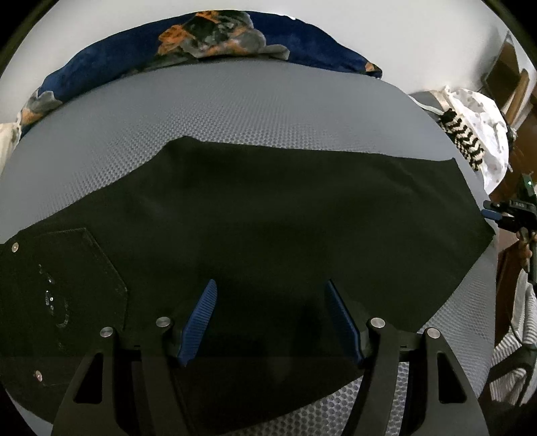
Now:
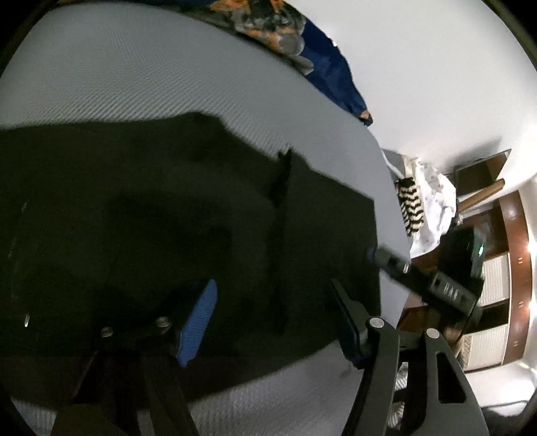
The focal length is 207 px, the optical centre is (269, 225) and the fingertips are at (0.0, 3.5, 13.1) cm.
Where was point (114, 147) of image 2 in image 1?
[110, 207]
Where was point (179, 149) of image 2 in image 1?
[167, 183]
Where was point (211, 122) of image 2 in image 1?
[185, 145]
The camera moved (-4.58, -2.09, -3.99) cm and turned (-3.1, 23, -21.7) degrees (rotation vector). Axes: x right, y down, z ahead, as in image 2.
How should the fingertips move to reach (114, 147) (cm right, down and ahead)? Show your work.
Same point in image 1: (110, 207)
Lens distortion: too large to triangulate
Depth by eye ≈ 11.4 cm
Right of the camera ≈ -11.5 cm
Down from the camera ≈ -5.8 cm
From the fingertips = (right, down, depth) - fingertips = (-11.5, -5.8, 11.4) - (0.0, 3.5, 13.1) = (-11.5, -9.3, -1.7) cm
Between the fingers? no
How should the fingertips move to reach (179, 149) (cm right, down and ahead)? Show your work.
Same point in image 1: (167, 183)
Lens distortion: large, but it has little effect on this depth
Corrected for the turn = (167, 183) rotated by (3.1, -23, 21.7) degrees = (67, 88)
Shift in x = 67 - 179 = -112 px
Pixels from centre = 67 - 269 = -202 px
Depth = (focal length × move right - pixels from centre × move ahead) / shift = (207 × (-4.58) - (-202) × (-3.99)) / (-112) = (-948.06 - 805.98) / (-112) = -1754.04 / (-112) = 15.7 cm
Right of the camera ≈ -7.7 cm
Down from the camera ≈ -6.5 cm
From the fingertips = (right, down, depth) - fingertips = (-7.7, -6.5, 15.7) - (0.0, 3.5, 13.1) = (-7.7, -10.0, 2.6) cm
Between the fingers? no
